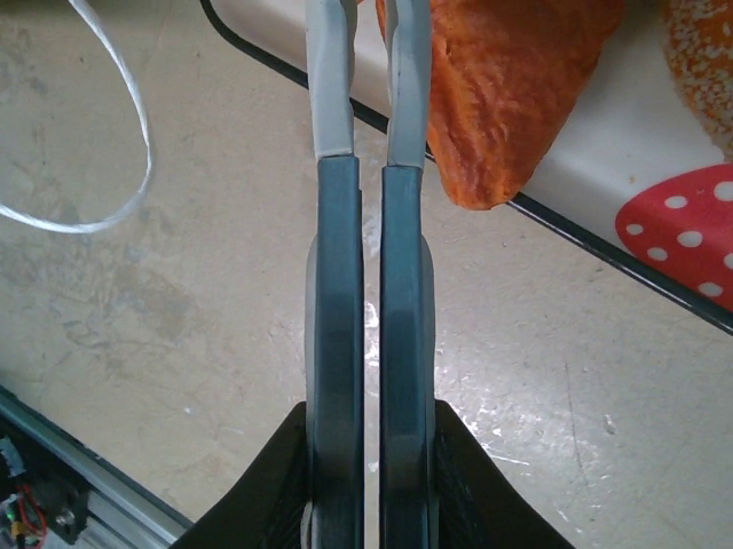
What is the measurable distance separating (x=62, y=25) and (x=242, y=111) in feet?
0.49

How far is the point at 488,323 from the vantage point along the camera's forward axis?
0.677 ft

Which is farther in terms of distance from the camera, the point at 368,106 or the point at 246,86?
the point at 246,86

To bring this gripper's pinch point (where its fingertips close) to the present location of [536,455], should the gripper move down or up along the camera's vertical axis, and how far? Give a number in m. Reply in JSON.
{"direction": "down", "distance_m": 0.054}

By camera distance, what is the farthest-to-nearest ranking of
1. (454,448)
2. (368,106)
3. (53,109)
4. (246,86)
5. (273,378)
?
(53,109) > (273,378) > (246,86) > (368,106) > (454,448)

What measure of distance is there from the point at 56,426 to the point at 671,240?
0.46 metres

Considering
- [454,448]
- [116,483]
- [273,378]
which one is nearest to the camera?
[454,448]

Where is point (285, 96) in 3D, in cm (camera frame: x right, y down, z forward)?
(-4.1, -8.8, 22.5)

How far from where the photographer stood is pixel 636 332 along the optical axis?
7.17 inches

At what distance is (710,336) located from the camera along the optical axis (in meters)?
0.17

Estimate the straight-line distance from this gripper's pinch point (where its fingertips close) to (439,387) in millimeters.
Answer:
135

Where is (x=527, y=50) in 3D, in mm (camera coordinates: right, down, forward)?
(48, -66, 132)

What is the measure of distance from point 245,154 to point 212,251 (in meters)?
0.06

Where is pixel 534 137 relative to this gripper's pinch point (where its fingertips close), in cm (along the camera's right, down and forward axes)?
(5.3, -7.6, 5.0)

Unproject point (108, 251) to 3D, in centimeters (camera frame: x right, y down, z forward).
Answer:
(-17.6, -1.4, 30.4)

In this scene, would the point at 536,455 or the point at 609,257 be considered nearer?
the point at 609,257

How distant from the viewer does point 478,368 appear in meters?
0.21

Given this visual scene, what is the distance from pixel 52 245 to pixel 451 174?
31.3 cm

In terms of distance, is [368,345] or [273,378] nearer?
[368,345]

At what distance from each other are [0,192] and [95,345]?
0.463 ft

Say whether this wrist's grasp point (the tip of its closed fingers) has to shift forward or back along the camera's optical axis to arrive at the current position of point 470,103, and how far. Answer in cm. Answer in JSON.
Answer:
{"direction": "forward", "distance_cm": 4.8}

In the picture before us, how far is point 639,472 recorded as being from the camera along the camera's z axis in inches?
7.59

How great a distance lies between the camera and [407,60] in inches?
3.35

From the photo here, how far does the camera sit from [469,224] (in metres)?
0.20

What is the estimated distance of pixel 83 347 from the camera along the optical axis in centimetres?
33.9

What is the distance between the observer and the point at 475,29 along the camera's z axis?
13.5cm

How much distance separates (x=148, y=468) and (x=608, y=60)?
1.255ft
